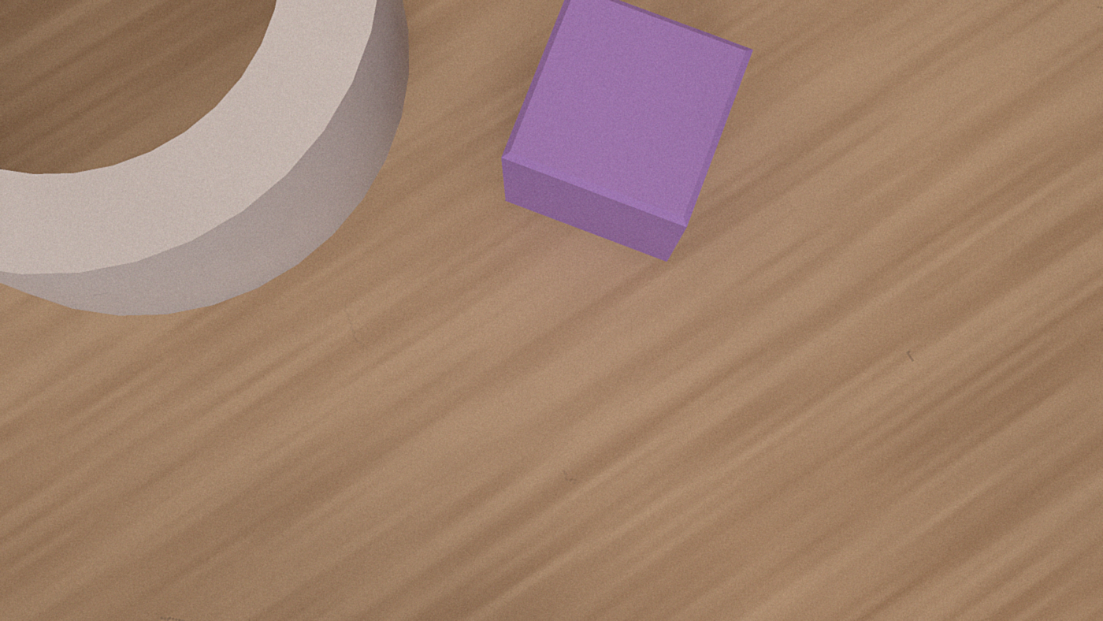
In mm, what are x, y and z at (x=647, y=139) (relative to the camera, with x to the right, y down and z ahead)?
(17, -31, 219)

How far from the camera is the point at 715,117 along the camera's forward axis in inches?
8.64

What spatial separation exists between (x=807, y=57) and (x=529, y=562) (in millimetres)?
120

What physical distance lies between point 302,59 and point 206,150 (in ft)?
0.07

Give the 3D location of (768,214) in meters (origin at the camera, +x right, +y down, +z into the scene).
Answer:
(0.045, -0.020, 0.254)

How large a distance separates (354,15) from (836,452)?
127 mm

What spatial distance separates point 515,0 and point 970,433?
131 mm

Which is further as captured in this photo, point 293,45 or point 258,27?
point 258,27

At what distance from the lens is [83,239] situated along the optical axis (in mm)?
202

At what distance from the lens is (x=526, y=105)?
0.22 m

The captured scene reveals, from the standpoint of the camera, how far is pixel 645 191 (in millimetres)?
217

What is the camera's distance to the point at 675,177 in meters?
0.22

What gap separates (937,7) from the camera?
26.1cm

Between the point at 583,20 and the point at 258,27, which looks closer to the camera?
the point at 583,20

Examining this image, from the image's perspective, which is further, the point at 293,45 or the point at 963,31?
the point at 963,31

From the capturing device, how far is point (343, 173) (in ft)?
0.76

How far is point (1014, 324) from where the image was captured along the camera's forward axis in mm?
251
